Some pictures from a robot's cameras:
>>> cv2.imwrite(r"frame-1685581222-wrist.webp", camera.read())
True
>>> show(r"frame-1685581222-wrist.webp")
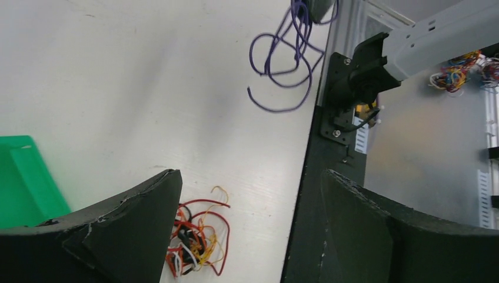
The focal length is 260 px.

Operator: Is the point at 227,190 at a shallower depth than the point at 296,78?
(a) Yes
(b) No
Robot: (a) Yes
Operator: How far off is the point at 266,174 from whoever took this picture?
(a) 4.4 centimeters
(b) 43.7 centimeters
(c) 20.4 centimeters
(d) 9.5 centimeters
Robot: (b) 43.7 centimeters
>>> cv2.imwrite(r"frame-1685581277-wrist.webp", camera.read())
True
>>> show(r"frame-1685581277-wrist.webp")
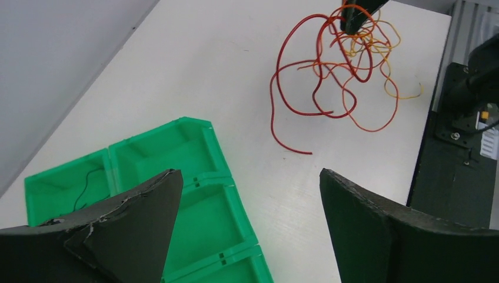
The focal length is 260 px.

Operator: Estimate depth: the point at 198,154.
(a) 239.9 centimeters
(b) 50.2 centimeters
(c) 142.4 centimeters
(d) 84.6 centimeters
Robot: (b) 50.2 centimeters
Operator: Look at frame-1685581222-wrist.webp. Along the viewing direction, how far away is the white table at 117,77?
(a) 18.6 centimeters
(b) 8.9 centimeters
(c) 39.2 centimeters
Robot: (c) 39.2 centimeters
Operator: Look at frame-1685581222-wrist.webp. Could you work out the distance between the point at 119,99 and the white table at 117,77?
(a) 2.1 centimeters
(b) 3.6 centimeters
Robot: (b) 3.6 centimeters
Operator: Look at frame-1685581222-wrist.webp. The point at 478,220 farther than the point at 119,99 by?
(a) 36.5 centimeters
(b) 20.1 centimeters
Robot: (b) 20.1 centimeters
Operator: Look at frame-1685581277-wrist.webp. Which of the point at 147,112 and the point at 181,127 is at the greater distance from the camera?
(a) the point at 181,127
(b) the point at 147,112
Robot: (b) the point at 147,112
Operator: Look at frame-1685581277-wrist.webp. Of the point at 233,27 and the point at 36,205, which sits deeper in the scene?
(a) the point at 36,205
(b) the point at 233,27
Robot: (b) the point at 233,27
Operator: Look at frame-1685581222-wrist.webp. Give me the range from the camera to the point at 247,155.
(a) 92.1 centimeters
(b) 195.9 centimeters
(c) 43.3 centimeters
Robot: (c) 43.3 centimeters
